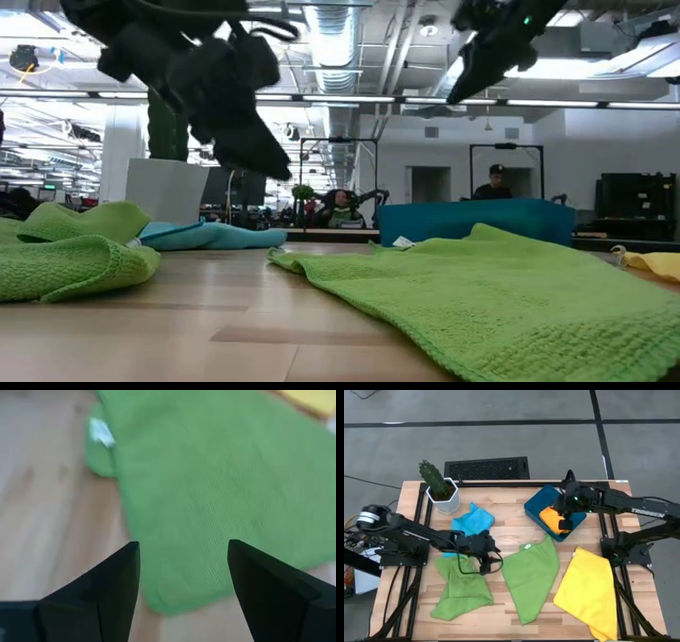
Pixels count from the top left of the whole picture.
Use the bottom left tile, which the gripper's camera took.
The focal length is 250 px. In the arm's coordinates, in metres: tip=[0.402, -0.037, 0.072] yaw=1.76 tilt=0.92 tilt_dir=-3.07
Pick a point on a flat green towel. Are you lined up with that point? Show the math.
Flat green towel: at (235, 482)
Spot straight below the gripper: (158, 593)
Gap right in the image ≈ 0.069 m
Gap up in the image ≈ 0.100 m
Image right, in the arm's axes = (cos(yaw), sin(yaw)) = (cos(1.76), sin(1.76)) = (-0.188, 0.982)
Image up, in the arm's axes = (-sin(yaw), cos(yaw)) = (-0.982, -0.188)
Move = gap right * image right + gap up * image up = 0.069 * (-0.188, 0.982) + 0.100 * (-0.982, -0.188) = (-0.111, 0.049) m
Target = tip + move = (0.402, -0.037) + (-0.111, 0.049) = (0.291, 0.012) m
Distance to move = sqrt((-0.111)^2 + 0.049^2) = 0.121 m
Lined up (within 0.02 m)? 0.121 >= 0.02, so no
